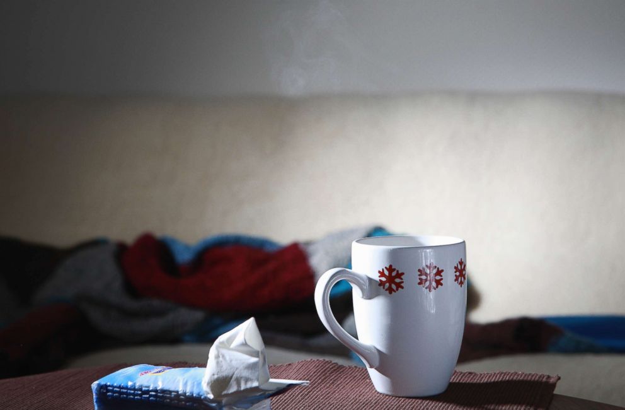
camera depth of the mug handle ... 70.7 cm.
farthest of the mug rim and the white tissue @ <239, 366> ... The mug rim.
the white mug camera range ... 70.4 cm.
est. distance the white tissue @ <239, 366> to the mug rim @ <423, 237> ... 21.6 cm.
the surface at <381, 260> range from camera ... 70.0 cm.
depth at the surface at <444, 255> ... 70.5 cm.
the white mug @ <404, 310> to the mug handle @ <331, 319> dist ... 5.5 cm.
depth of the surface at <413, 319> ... 70.6 cm.
